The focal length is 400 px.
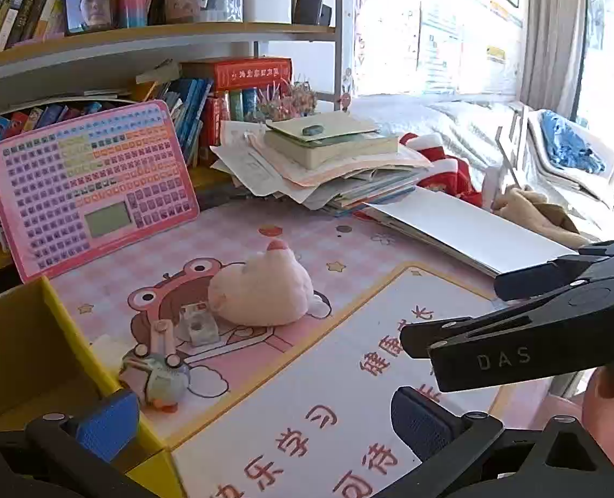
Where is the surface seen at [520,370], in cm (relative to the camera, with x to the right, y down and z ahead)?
(7.5, 3.9, 12.1)

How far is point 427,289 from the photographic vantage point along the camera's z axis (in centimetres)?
51.2

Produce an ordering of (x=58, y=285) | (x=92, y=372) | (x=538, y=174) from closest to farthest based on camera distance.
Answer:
(x=92, y=372)
(x=58, y=285)
(x=538, y=174)

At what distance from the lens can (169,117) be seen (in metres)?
0.64

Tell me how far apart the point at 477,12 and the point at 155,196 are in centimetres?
229.9

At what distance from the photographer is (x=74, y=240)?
0.52 meters

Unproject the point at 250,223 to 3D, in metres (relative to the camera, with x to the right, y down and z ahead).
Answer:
(-0.092, -0.042, 0.657)

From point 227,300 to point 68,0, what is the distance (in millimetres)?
514

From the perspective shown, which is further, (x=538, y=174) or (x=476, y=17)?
(x=538, y=174)

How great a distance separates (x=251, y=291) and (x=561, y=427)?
33.5cm

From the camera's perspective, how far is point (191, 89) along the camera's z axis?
71.0cm

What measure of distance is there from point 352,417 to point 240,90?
0.74 m

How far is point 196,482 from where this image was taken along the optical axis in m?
0.26

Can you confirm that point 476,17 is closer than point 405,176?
No

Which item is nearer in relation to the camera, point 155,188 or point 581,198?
point 155,188

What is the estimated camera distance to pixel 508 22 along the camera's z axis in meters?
2.41

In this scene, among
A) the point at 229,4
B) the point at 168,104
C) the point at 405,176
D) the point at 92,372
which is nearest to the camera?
the point at 92,372

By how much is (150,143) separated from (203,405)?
1.481 feet

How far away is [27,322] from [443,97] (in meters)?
2.12

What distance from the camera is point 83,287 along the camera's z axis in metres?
0.48

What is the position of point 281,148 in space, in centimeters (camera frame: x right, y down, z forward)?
(-4.3, -17.7, 69.4)

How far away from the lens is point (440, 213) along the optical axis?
0.69 metres

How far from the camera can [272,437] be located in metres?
0.30
